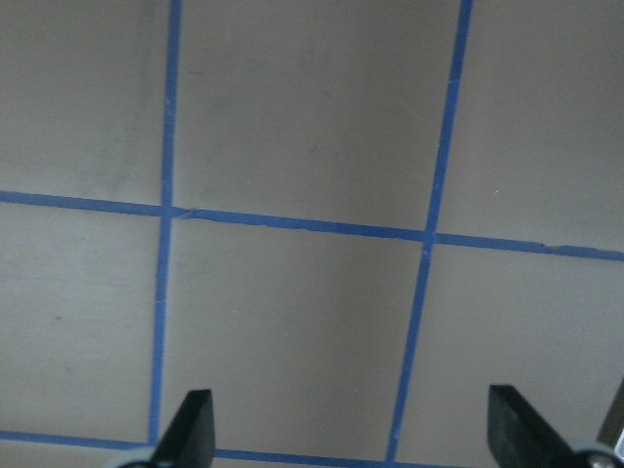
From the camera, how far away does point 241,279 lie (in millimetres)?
398

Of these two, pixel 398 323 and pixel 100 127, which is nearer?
pixel 100 127

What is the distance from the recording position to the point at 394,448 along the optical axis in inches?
17.21

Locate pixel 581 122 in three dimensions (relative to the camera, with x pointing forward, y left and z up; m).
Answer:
(0.373, -0.221, 0.092)

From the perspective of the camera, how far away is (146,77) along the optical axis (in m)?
0.36

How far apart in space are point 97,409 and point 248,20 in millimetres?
371

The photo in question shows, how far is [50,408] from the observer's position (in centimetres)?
42.4

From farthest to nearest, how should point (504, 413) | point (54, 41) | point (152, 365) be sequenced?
1. point (152, 365)
2. point (54, 41)
3. point (504, 413)

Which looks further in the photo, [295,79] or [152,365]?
[152,365]

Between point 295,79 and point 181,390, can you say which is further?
point 181,390

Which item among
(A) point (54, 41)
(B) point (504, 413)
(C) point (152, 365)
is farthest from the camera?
(C) point (152, 365)

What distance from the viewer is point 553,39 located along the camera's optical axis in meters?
0.36

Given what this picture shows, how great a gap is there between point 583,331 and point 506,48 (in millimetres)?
260

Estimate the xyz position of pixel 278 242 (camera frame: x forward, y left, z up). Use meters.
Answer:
(0.392, 0.031, -0.007)

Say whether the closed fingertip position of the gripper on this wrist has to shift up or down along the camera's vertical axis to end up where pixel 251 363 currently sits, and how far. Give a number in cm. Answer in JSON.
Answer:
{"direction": "down", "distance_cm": 6.1}

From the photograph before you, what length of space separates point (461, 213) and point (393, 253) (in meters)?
0.07

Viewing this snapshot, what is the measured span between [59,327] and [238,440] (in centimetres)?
19.5

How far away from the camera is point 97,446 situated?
1.421ft

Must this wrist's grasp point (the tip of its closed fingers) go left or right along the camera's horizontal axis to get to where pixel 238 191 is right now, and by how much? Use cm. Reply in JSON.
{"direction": "left", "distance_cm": 7.5}

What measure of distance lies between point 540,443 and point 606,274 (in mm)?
356

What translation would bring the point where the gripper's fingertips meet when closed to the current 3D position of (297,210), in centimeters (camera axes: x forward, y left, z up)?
(22.6, 2.6, 7.8)

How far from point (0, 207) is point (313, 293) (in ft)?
0.91

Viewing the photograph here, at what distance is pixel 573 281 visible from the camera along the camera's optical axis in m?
0.40

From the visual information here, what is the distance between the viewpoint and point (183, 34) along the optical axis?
35.5 cm

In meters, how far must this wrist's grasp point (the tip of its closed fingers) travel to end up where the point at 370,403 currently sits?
0.29

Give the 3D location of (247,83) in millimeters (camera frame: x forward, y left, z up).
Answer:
(363, 54, 121)

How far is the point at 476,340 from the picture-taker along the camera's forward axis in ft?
1.36
